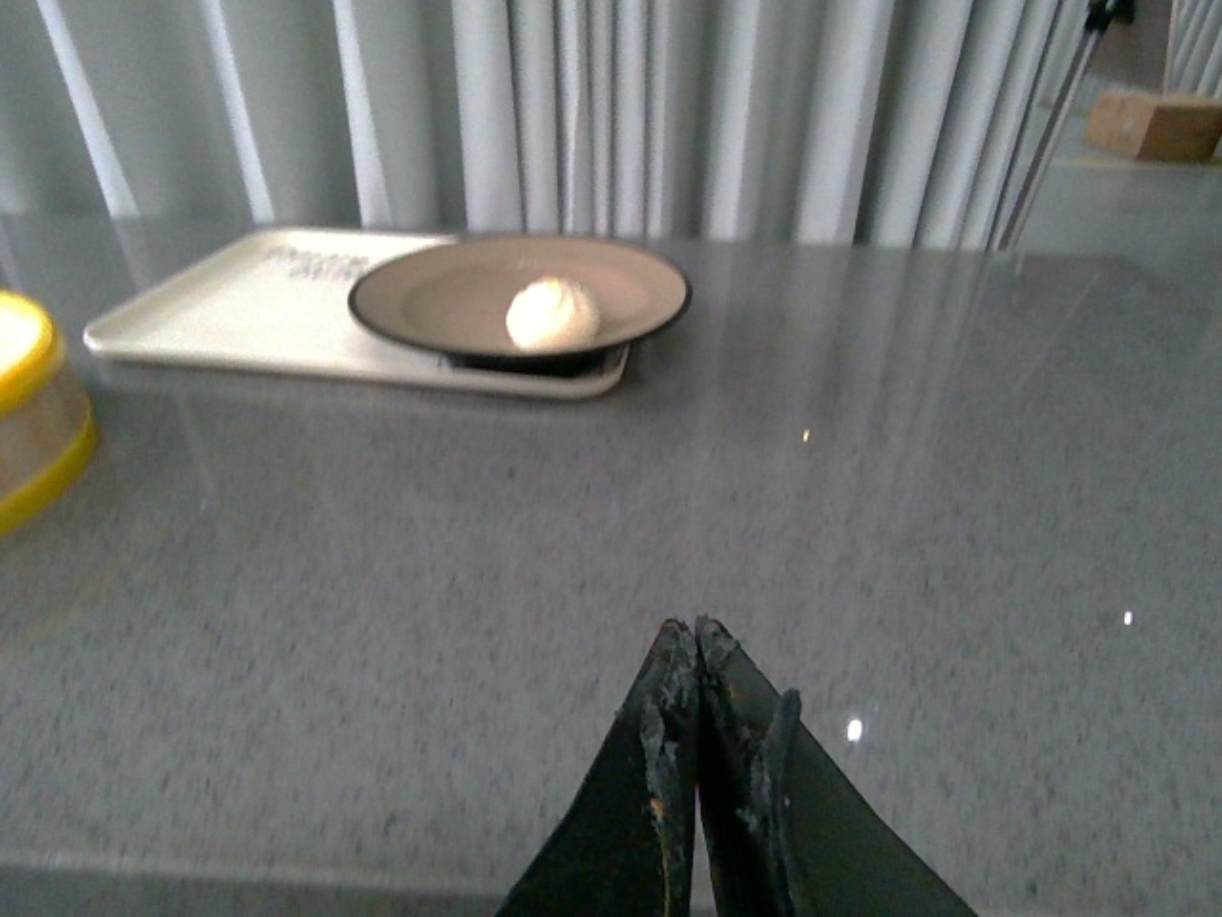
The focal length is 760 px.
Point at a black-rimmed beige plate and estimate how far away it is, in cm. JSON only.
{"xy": [443, 297], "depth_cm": 54.4}
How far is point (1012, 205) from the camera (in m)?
0.752
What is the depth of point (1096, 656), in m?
0.304
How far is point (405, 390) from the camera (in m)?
0.477
